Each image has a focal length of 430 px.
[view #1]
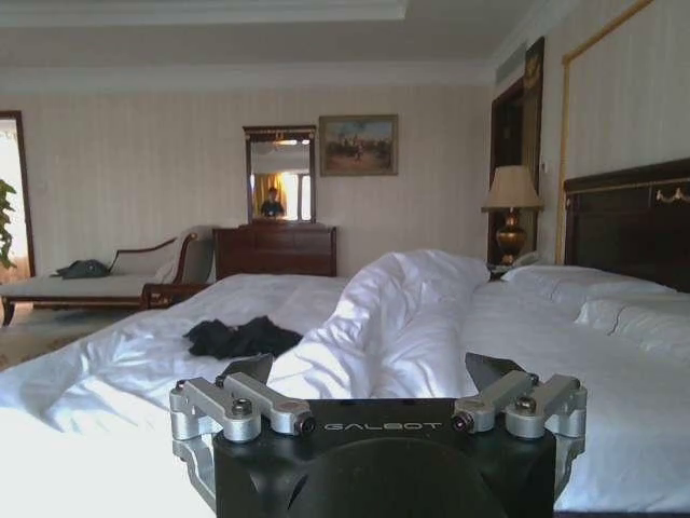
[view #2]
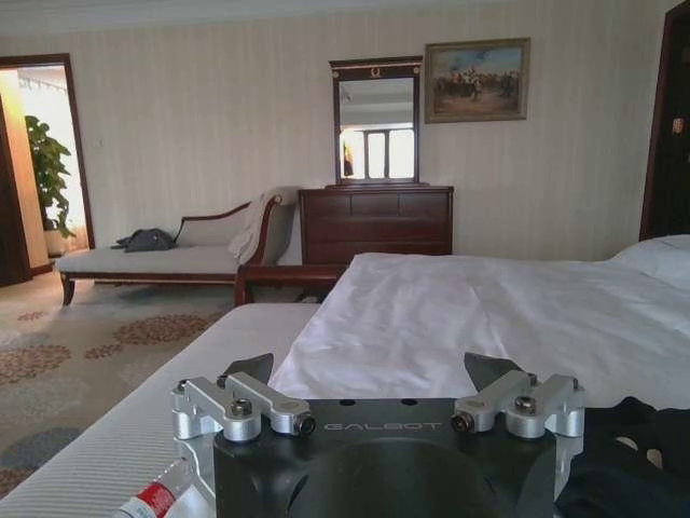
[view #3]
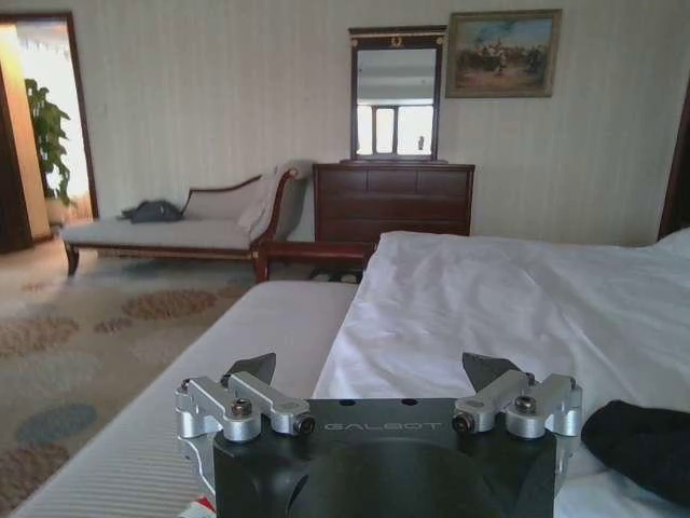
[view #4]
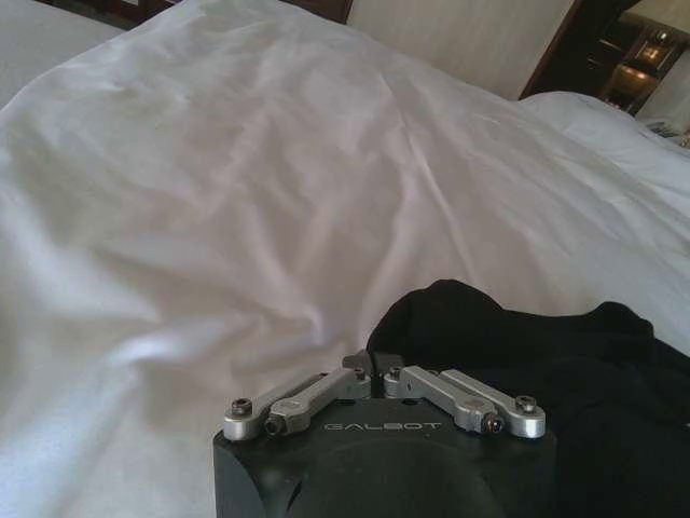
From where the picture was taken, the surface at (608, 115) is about 1.21 m away.
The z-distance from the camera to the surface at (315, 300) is 0.26 m.
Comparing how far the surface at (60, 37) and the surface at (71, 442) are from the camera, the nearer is the surface at (71, 442).
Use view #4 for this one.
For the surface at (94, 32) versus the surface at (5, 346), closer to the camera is the surface at (5, 346).
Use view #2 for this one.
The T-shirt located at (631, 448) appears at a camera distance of 0.42 m.
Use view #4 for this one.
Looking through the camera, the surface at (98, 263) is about 0.21 m away.
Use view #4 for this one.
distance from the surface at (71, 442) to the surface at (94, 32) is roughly 1.18 m
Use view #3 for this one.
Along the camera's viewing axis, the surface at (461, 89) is 3.26 m out.
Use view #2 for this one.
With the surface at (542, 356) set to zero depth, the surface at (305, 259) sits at 2.53 m.
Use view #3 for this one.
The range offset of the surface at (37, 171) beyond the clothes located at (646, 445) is 3.85 m.
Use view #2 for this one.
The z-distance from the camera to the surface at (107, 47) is 3.62 m.
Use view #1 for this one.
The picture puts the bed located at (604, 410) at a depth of 0.86 m.
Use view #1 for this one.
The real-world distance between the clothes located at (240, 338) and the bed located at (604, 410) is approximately 0.86 m.
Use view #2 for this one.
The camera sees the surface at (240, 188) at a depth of 3.72 m.
